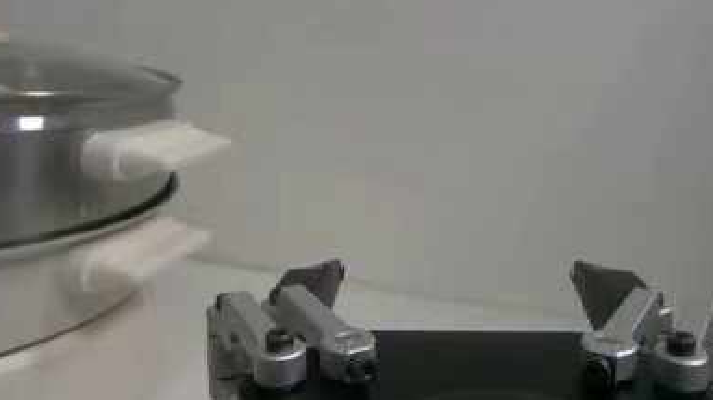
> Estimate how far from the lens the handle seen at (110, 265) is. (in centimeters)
I'd say 30.8 cm.
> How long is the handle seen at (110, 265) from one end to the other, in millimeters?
My estimate is 84 mm.
